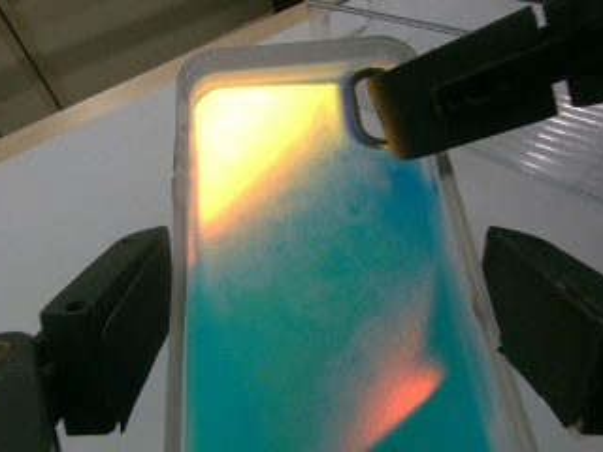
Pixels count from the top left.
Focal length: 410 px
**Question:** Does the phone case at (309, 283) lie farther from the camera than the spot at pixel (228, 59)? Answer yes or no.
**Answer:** no

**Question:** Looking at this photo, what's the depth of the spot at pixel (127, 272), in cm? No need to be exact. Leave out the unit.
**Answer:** 7

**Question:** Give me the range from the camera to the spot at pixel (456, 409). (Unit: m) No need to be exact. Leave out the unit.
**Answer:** 0.08

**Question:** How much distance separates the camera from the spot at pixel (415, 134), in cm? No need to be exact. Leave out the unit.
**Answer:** 9

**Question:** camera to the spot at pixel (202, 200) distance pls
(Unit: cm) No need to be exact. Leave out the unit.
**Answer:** 9

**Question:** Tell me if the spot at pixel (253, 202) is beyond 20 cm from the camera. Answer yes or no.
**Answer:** no

